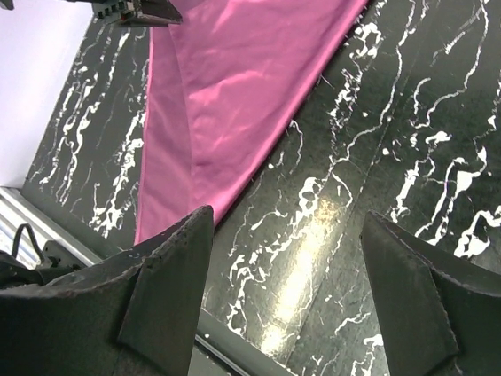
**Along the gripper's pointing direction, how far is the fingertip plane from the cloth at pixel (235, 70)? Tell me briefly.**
Estimated 328 mm.

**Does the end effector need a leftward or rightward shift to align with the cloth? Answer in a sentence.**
For the cloth, it's left.

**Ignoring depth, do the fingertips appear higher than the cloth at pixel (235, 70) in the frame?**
No.

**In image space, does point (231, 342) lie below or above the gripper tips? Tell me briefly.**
In the shot, point (231, 342) is below the gripper tips.

